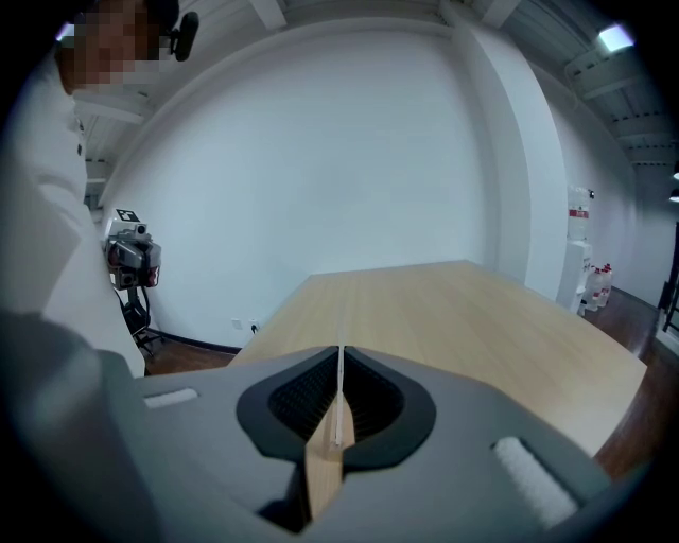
- Please give distance of the point at column 236, row 291 from the point at column 321, row 233.
[a] 0.476 meters
[b] 0.829 meters
- b
- Would you say the point at column 281, row 142 lies more than 0.4 meters from where the camera is?
[a] No
[b] Yes
- b
- Of the point at column 321, row 233 and the point at column 195, row 267, which sits deeper in the scene?
[a] the point at column 195, row 267
[b] the point at column 321, row 233
- a
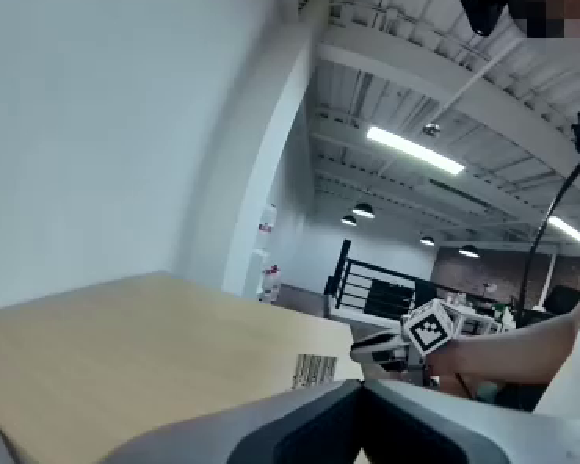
- Please give distance of the point at column 259, row 246 from the point at column 516, row 196.
[a] 4.686 meters
[b] 2.732 meters
- a
- Would you say the point at column 503, row 209 lies more than 1.8 meters from where the camera is?
[a] No
[b] Yes
- b
- Of the point at column 339, row 329 and the point at column 259, row 246, which sits deeper in the scene?
[a] the point at column 259, row 246
[b] the point at column 339, row 329
- a
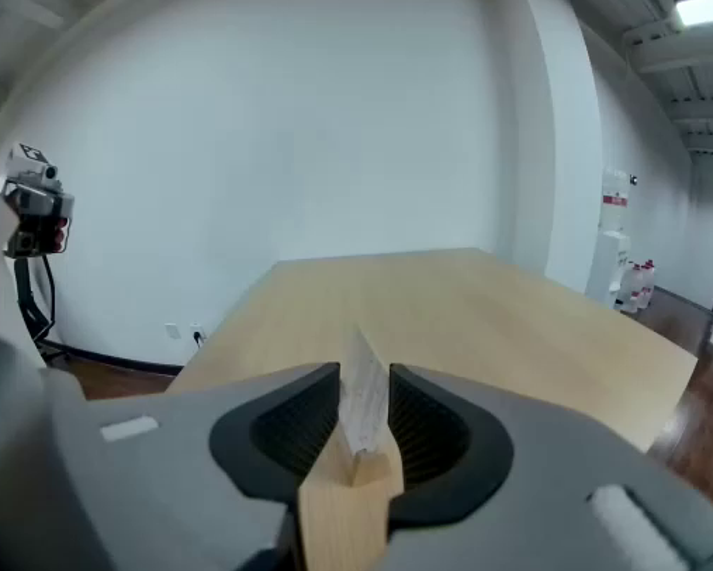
- Please give distance of the point at column 447, row 331 from the point at column 499, row 384.
[a] 0.155 meters
[b] 0.242 meters
- a
- Would you say the point at column 447, row 331 lies more than 0.2 meters from where the camera is?
[a] No
[b] Yes
- b
- Of the point at column 526, row 166 and the point at column 383, row 315, which sits deeper in the scene?
[a] the point at column 383, row 315
[b] the point at column 526, row 166
- b
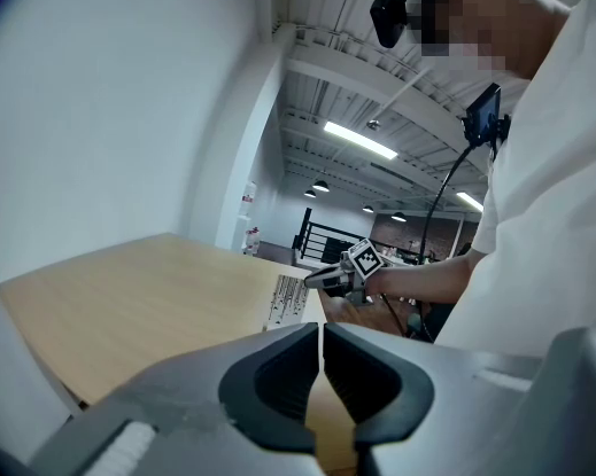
- Please give distance of the point at column 271, row 234 from the point at column 334, row 139.
[a] 4.733 meters
[b] 12.175 meters
[c] 2.951 meters
[d] 7.591 meters
- c
- Would you say the point at column 319, row 156 lies more than 3 meters from where the camera is?
[a] Yes
[b] No
- a
- Of the point at column 442, row 168 and the point at column 416, row 328, which sits deeper in the scene?
[a] the point at column 416, row 328
[b] the point at column 442, row 168
- b
